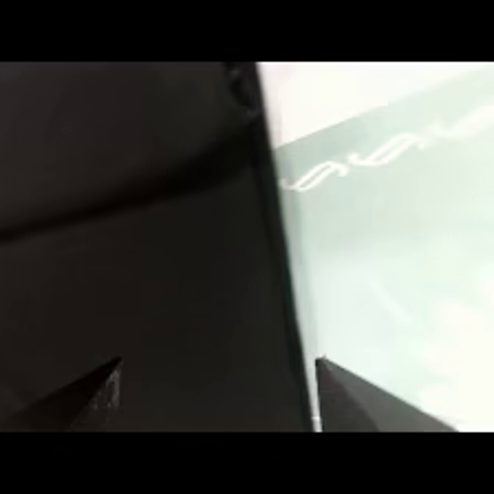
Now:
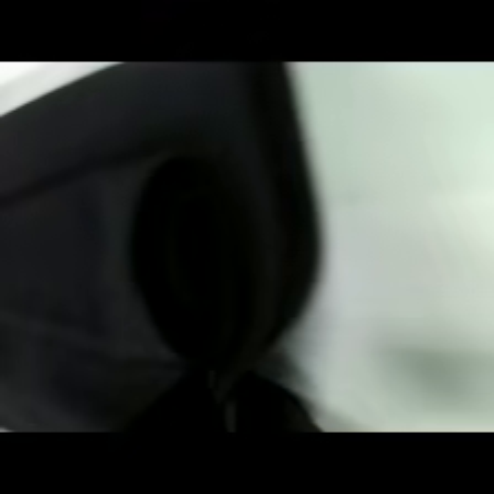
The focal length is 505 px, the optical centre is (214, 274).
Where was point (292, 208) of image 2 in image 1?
out of view
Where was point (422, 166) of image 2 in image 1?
out of view
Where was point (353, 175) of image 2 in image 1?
out of view
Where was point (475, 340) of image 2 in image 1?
out of view
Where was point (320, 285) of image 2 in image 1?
out of view
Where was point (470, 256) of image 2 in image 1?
out of view
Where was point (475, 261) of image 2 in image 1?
out of view
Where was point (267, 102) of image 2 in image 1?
out of view
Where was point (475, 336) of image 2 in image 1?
out of view
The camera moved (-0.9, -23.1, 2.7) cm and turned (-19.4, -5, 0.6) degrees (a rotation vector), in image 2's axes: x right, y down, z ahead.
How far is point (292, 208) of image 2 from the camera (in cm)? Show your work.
Match in image 1: out of view, so can't triangulate
Estimated depth ≈ 14.4 cm
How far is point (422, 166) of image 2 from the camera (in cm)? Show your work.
Match in image 1: out of view, so can't triangulate
Estimated depth ≈ 11.9 cm
